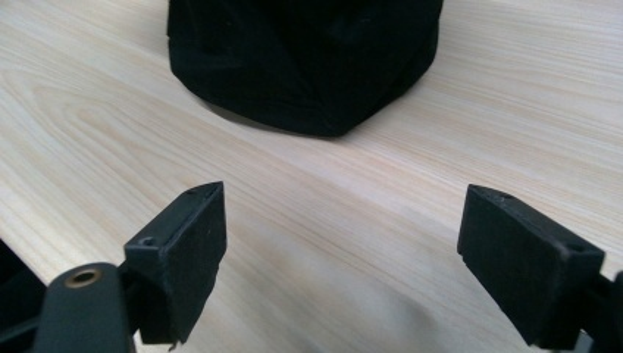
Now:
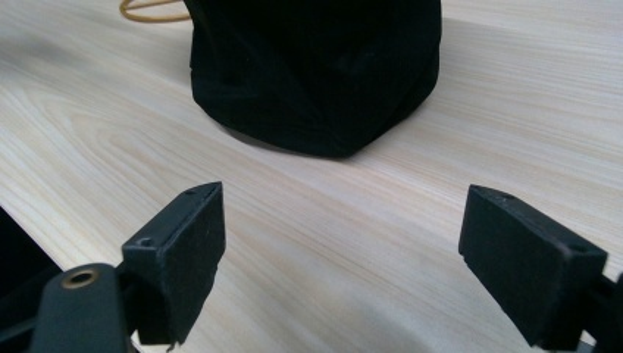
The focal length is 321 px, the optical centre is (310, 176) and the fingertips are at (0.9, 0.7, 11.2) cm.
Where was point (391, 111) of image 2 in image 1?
[387, 87]
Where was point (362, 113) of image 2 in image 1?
[355, 89]
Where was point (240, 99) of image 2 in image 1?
[220, 70]
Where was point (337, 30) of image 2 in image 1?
out of view
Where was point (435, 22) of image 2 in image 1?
out of view
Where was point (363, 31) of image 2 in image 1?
out of view
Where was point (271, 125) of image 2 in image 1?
[255, 100]
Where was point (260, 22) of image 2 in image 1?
out of view
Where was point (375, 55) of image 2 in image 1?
[371, 22]
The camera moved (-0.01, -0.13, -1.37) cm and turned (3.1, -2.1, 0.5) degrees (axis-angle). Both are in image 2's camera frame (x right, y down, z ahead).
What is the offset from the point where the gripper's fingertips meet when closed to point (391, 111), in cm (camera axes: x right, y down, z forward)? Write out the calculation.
Match in image 1: (387, 87)
Lens distortion: small
With the camera's turn undone = (387, 87) rotated by (-3.1, 2.1, -0.5) degrees = (398, 104)
Disparity in x = 398 − 391 = 7 px, too small to triangulate
Depth by eye ≈ 18.8 cm
Right of the camera = (x − centre x) × depth / focal length = (391 − 310) × 18.8 / 321 = 4.7 cm
Down from the camera = (y − centre y) × depth / focal length = (111 − 176) × 18.8 / 321 = -3.8 cm
Offset = (right, down, depth) − fingertips = (4.7, -3.8, 18.8) − (0.9, 0.7, 11.2) = (3.8, -4.5, 7.6) cm
Is that point where the fingertips would close? no
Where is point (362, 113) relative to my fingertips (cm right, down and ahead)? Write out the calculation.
Match in image 1: (355, 89)
Lens distortion: small
With the camera's turn undone = (355, 89) rotated by (-3.1, 2.1, -0.5) degrees = (366, 107)
Disparity in y = 107 − 113 = -6 px, too small to triangulate
Depth by eye ≈ 17.8 cm
Right of the camera = (x − centre x) × depth / focal length = (362 − 310) × 17.8 / 321 = 2.9 cm
Down from the camera = (y − centre y) × depth / focal length = (113 − 176) × 17.8 / 321 = -3.5 cm
Offset = (right, down, depth) − fingertips = (2.9, -3.5, 17.8) − (0.9, 0.7, 11.2) = (2.0, -4.2, 6.6) cm
Is that point where the fingertips would close? no
